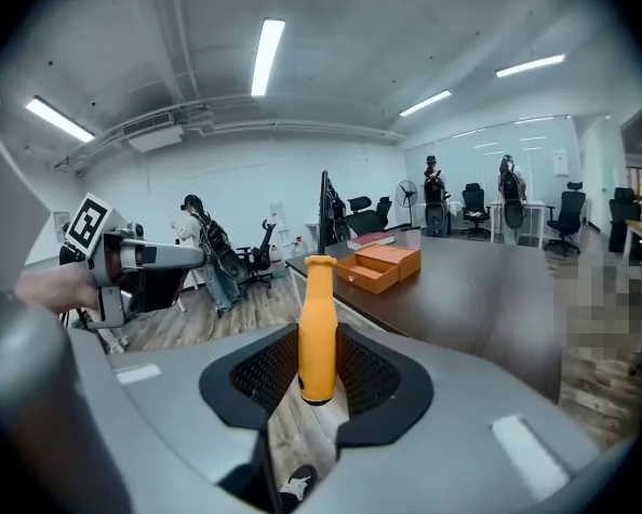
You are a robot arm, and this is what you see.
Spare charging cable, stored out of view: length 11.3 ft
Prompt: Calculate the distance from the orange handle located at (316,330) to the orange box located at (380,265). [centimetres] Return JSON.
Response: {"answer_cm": 55}

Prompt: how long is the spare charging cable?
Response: The spare charging cable is 11.3 ft long.

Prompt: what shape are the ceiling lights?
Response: long thin rectangles

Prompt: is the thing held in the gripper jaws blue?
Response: No, the thing held in the jaws is orange-yellow.

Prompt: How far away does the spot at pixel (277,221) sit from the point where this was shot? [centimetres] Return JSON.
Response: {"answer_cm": 321}

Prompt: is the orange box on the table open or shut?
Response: open

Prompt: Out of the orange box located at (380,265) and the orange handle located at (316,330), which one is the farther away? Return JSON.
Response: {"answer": "orange box"}

